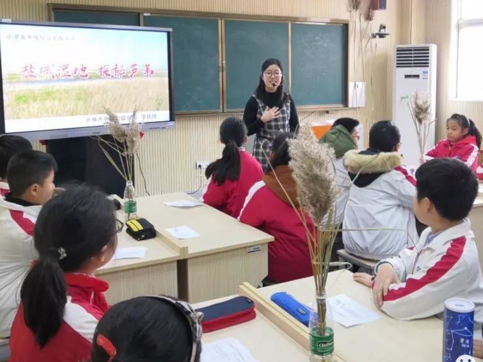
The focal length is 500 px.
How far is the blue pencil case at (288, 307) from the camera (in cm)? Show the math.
Edges: (272, 293), (309, 320)
Real span: about 15.2 cm
Span in the image = sqrt((309 - 272)^2 + (320 - 293)^2) = 46 px
Depth = focal length * real span / span in the image = 500 * 15.2 / 46 = 165.2 cm
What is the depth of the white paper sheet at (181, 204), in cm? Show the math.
Edges: (164, 203), (203, 203)
Real span: about 24.6 cm
Span in the image = 203 - 164 = 39 px
Depth = focal length * real span / span in the image = 500 * 24.6 / 39 = 315.4 cm
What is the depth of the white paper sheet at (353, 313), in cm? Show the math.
Edges: (328, 297), (372, 322)
Real span: about 16.6 cm
Span in the image = sqrt((372 - 328)^2 + (322 - 297)^2) = 51 px
Depth = focal length * real span / span in the image = 500 * 16.6 / 51 = 162.7 cm
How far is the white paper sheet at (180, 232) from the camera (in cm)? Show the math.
Edges: (165, 230), (199, 235)
Real span: about 17.5 cm
Span in the image = sqrt((199 - 165)^2 + (235 - 230)^2) = 34 px
Depth = focal length * real span / span in the image = 500 * 17.5 / 34 = 257.4 cm
